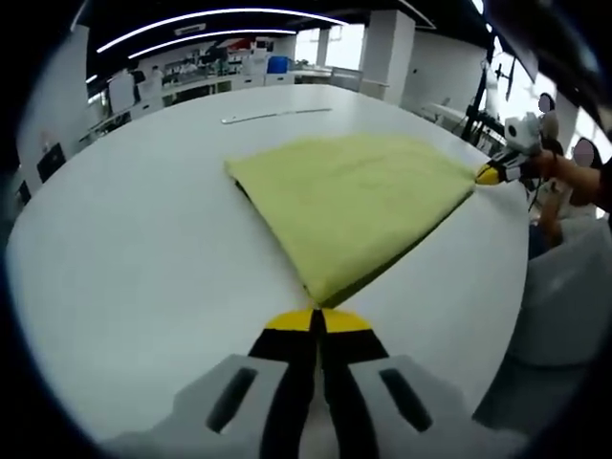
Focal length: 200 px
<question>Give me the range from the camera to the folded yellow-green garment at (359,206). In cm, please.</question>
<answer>20.2 centimeters</answer>
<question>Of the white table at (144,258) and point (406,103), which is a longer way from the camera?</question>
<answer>point (406,103)</answer>
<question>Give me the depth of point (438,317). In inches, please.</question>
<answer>4.8 inches</answer>
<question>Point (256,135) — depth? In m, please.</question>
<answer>0.328 meters</answer>
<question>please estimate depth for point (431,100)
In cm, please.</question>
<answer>367.0 centimeters</answer>
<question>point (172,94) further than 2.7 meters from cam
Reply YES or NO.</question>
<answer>NO</answer>
